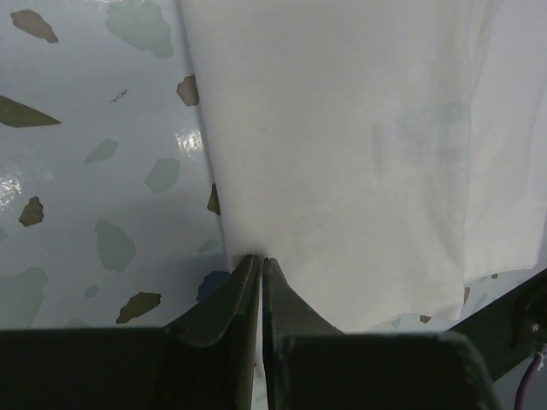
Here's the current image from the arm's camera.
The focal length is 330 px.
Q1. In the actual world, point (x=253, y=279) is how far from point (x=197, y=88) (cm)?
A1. About 6.9 centimeters.

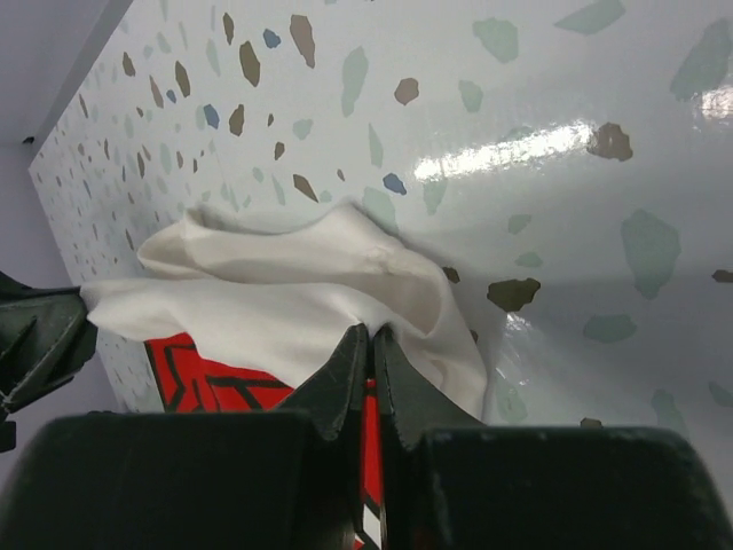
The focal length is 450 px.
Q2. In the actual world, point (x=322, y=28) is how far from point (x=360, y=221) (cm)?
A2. About 7.2 centimeters.

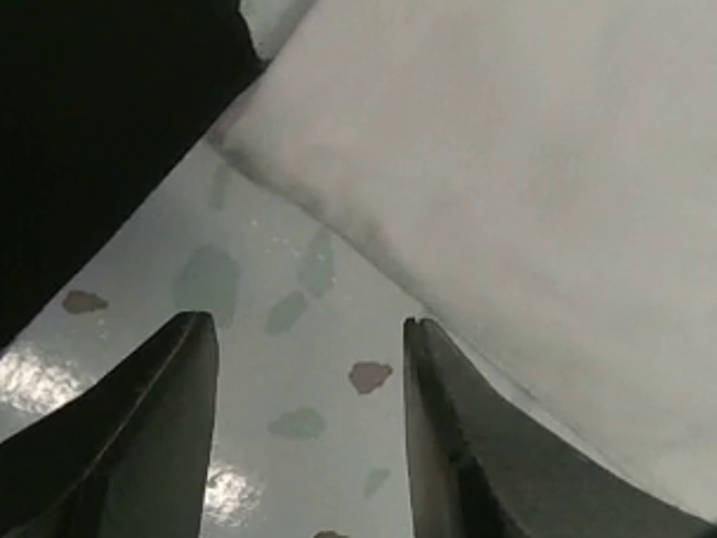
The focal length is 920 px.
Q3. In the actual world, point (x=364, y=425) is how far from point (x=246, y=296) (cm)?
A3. About 4.6 centimeters.

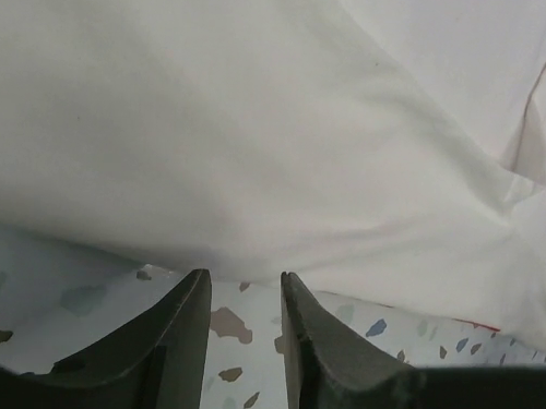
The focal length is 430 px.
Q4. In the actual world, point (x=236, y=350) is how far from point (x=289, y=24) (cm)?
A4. About 14.2 centimeters.

